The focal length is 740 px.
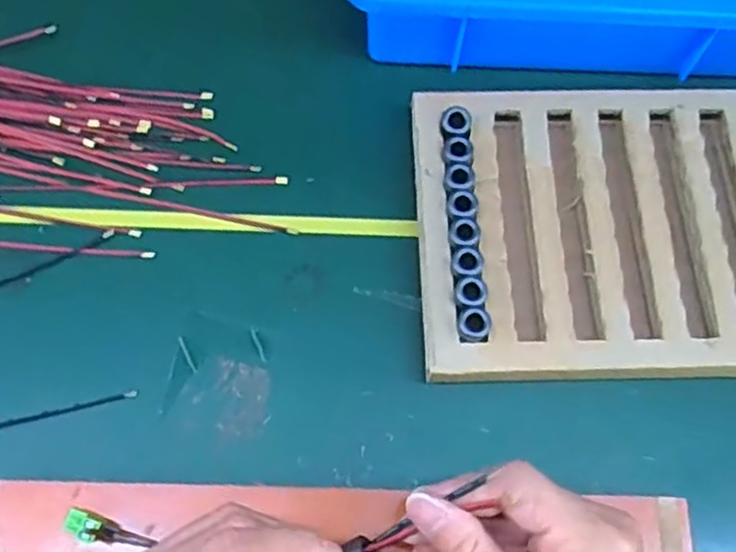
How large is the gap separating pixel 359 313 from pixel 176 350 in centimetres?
10.2

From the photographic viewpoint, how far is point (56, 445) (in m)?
0.393

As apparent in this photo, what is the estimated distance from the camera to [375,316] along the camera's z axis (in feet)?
1.388

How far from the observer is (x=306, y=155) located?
0.460m

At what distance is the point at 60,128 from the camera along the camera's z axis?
1.490 feet

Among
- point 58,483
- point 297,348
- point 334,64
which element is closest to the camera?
point 58,483

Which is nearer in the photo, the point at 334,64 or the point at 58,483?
the point at 58,483

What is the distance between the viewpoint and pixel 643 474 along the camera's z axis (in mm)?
392

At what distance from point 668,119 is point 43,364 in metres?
0.388

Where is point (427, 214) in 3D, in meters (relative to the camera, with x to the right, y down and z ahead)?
(0.034, -0.035, 0.419)

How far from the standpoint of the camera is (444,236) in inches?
16.26

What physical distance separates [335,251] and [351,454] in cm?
11.7

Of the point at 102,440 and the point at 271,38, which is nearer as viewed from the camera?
the point at 102,440

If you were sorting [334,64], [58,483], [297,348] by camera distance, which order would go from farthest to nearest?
[334,64], [297,348], [58,483]

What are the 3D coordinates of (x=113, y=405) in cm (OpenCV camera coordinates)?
(-13.5, 6.9, 40.0)

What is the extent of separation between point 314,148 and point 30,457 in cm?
23.4

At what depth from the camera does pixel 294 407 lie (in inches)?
15.87

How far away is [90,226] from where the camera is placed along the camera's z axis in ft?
1.438

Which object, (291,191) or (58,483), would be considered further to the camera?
(291,191)

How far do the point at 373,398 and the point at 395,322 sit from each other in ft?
0.148

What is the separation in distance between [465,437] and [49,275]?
251mm

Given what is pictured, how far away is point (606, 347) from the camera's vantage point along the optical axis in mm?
390

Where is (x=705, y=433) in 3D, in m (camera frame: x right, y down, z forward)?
(0.182, 0.085, 0.394)
